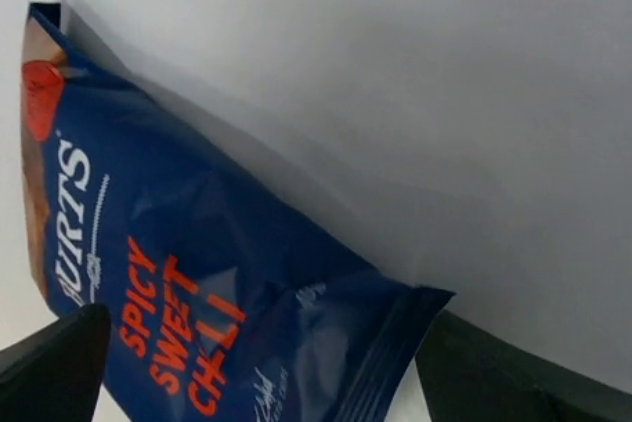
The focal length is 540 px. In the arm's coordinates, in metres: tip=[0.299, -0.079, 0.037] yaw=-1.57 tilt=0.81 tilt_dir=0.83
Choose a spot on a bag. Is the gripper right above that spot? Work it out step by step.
Bag: at (264, 346)
Where the gripper would land: (264, 312)
Gap right in the picture ≈ 0.001 m
Gap up in the picture ≈ -0.010 m
Picture right, in the arm's axes = (cos(yaw), sin(yaw)) = (cos(-1.57), sin(-1.57)) = (0.001, -1.000)
Picture up, in the arm's axes = (-sin(yaw), cos(yaw)) = (1.000, 0.001)
Move = gap right · picture right + gap up · picture up = 0.001 · (0.001, -1.000) + (-0.010) · (1.000, 0.001) = (-0.010, -0.001) m
Target = tip + move = (0.299, -0.079) + (-0.010, -0.001) = (0.289, -0.080) m
Distance to move = √((-0.010)² + (-0.001)²) = 0.010 m
Lined up (within 0.02 m)? 0.010 < 0.02, so yes
